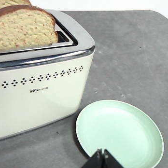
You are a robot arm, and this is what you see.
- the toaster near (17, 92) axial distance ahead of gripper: 21 cm
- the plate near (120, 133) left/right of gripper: Right
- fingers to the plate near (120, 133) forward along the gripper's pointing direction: 34 cm
